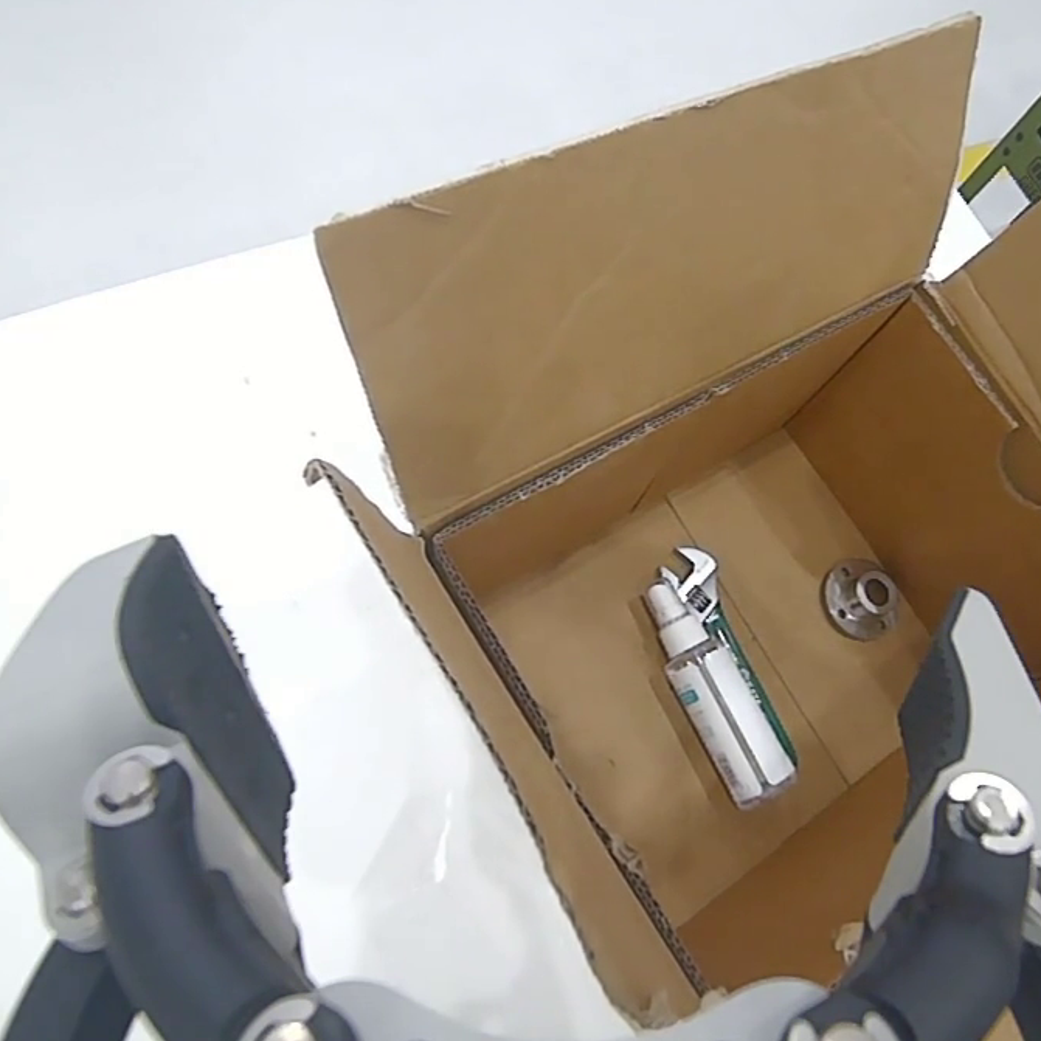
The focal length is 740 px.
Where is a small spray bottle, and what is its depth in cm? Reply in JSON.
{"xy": [705, 675], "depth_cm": 43.2}
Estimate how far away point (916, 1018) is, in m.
0.065
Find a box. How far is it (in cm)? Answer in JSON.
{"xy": [643, 340], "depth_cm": 30.1}
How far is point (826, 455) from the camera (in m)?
0.513
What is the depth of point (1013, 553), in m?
0.420
